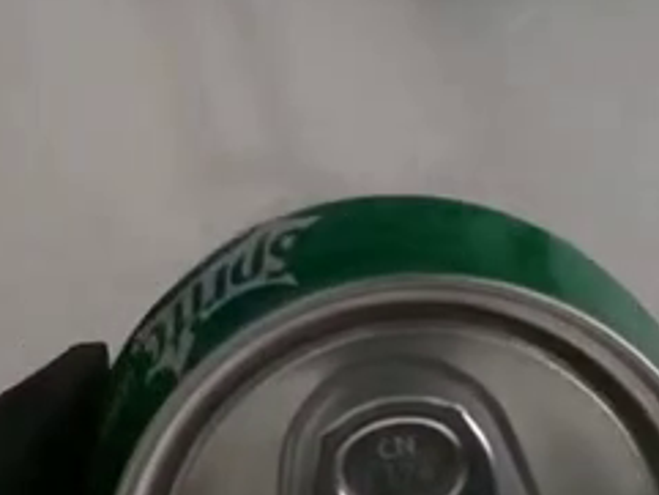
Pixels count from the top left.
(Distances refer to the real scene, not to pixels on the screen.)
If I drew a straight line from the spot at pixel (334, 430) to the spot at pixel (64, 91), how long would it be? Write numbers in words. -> thirty-one centimetres
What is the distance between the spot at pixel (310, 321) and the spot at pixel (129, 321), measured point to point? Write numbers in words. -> twenty-nine centimetres
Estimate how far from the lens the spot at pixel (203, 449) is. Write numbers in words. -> eight centimetres
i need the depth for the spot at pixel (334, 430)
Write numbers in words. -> eight centimetres
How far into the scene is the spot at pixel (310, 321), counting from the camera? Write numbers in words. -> eight centimetres
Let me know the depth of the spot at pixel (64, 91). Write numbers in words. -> thirty-five centimetres
